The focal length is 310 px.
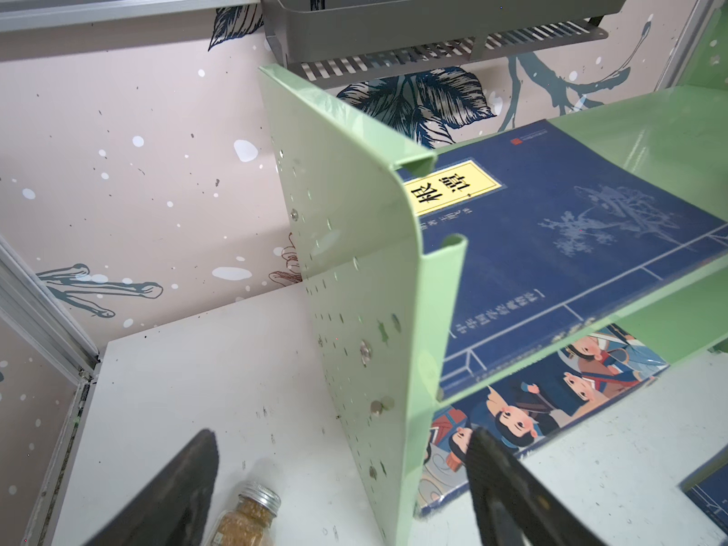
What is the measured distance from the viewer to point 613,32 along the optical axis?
576 mm

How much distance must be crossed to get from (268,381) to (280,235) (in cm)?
23.1

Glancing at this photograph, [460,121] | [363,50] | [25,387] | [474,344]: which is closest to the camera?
[474,344]

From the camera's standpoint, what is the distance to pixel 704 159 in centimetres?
25.3

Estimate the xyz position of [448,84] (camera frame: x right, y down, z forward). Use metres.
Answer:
(0.137, -0.291, 0.514)

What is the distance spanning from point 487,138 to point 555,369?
0.18 metres

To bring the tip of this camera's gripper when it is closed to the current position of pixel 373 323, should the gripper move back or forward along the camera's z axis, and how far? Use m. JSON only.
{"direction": "forward", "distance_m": 0.025}

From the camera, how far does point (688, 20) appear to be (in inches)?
24.01

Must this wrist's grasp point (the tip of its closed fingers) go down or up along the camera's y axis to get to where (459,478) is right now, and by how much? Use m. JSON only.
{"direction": "down", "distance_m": 0.078}

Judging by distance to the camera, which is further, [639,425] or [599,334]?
[639,425]

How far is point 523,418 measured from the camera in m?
0.24

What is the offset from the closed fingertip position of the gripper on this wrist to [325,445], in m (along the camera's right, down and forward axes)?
(-0.040, 0.145, 0.278)

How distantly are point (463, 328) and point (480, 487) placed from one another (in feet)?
0.18

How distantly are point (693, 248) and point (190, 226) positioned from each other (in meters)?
0.53

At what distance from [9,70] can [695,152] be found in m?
0.65

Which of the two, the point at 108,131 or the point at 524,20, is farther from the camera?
the point at 108,131

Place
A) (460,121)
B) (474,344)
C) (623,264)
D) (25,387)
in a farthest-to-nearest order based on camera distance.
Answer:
(460,121), (25,387), (623,264), (474,344)

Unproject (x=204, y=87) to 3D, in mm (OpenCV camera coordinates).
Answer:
(-207, -224, 376)

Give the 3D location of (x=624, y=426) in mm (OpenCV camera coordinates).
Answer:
(300, 166, 387)

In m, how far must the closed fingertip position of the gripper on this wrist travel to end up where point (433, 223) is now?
0.12

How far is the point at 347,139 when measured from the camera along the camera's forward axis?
8.8cm

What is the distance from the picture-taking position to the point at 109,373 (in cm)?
44.5

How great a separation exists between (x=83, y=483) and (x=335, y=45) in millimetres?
525

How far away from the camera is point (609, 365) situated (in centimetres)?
27.0

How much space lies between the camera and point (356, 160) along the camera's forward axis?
8.8 centimetres

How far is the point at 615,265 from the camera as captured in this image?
0.513 ft
